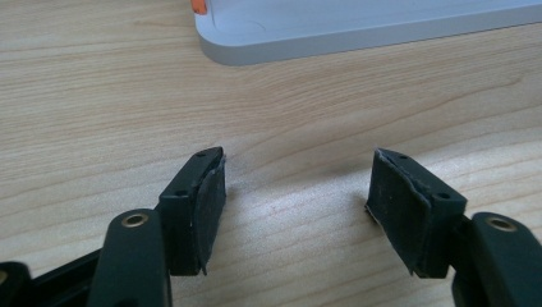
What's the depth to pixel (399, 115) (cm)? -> roughly 13.0 cm
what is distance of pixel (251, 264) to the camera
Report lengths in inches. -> roughly 3.8 in
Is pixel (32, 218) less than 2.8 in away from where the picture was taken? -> no
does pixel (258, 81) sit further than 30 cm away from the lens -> no
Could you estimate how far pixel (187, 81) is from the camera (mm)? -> roughly 141 mm
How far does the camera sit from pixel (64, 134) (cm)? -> roughly 12.5 cm
